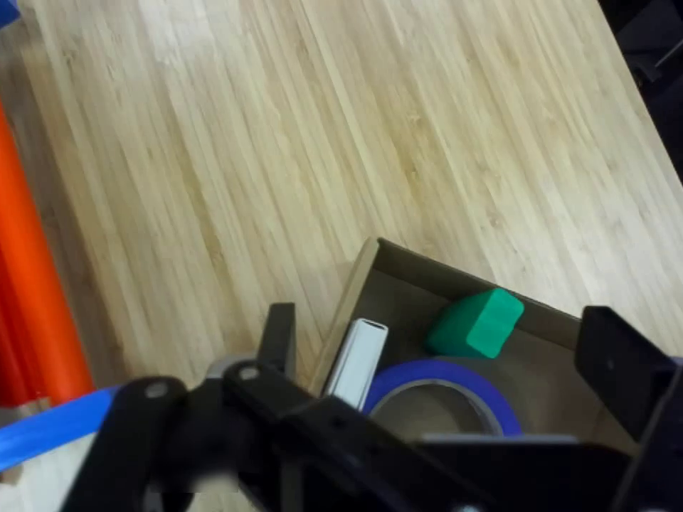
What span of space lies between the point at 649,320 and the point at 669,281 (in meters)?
0.030

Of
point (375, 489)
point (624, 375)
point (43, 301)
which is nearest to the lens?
point (375, 489)

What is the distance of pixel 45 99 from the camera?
33.0 centimetres

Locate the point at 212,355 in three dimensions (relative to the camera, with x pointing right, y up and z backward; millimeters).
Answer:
(-77, -60, -313)

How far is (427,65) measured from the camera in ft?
1.136

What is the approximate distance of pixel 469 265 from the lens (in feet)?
1.073

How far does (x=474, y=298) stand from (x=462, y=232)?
6.4cm

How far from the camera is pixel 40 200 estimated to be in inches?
12.64

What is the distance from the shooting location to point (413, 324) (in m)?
0.315

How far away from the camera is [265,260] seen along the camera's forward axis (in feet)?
1.054

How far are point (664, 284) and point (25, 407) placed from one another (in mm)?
395

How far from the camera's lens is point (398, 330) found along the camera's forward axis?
314mm

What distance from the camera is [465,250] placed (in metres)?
0.328

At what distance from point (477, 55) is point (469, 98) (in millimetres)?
31

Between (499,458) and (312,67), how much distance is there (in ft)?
0.981

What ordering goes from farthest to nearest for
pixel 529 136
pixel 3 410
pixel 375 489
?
pixel 529 136 → pixel 3 410 → pixel 375 489

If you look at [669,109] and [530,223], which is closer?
[530,223]

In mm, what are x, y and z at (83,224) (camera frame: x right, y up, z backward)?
(-158, 19, -320)

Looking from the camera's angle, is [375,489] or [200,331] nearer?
[375,489]

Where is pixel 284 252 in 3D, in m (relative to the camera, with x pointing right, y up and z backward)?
(-0.035, 0.002, -0.322)

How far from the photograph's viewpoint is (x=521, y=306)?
10.17 inches

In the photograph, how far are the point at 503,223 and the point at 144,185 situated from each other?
22.7cm
